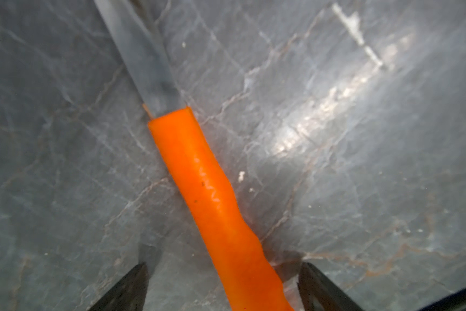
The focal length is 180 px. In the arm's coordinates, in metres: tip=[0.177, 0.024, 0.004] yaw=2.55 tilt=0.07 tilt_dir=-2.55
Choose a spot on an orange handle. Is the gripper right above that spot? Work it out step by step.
Orange handle: at (250, 281)
Where the gripper would land: (223, 265)
Error right in the image ~ 0.011 m
Error up in the image ~ 0.012 m, ignoring height (the point only appears below the landing spot because of the viewpoint)
Image right, in the arm's axes = (cos(yaw), sin(yaw)) = (cos(2.55), sin(2.55)) = (-0.830, 0.558)
Image up, in the arm's axes = (-sin(yaw), cos(yaw)) = (-0.558, -0.830)
Move = error right * image right + error up * image up = 0.011 * (-0.830, 0.558) + 0.012 * (-0.558, -0.830) = (-0.016, -0.004) m
Goal = tip + move = (0.177, 0.024) + (-0.016, -0.004) = (0.161, 0.020) m
Distance to move = sqrt((-0.016)**2 + (-0.004)**2) = 0.016 m
Lined up (within 0.02 m)? 0.016 < 0.02, so yes
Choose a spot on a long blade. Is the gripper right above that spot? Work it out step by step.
Long blade: at (129, 24)
Where the gripper would land: (223, 265)
Error right in the image ~ -0.028 m
Error up in the image ~ 0.099 m
Image right, in the arm's axes = (cos(yaw), sin(yaw)) = (cos(2.55), sin(2.55)) = (-0.830, 0.558)
Image up, in the arm's axes = (-sin(yaw), cos(yaw)) = (-0.558, -0.830)
Move = error right * image right + error up * image up = -0.028 * (-0.830, 0.558) + 0.099 * (-0.558, -0.830) = (-0.032, -0.098) m
Goal = tip + move = (0.177, 0.024) + (-0.032, -0.098) = (0.145, -0.074) m
Distance to move = sqrt((-0.032)**2 + (-0.098)**2) = 0.103 m
Lined up (within 0.02 m)? 0.103 >= 0.02, so no
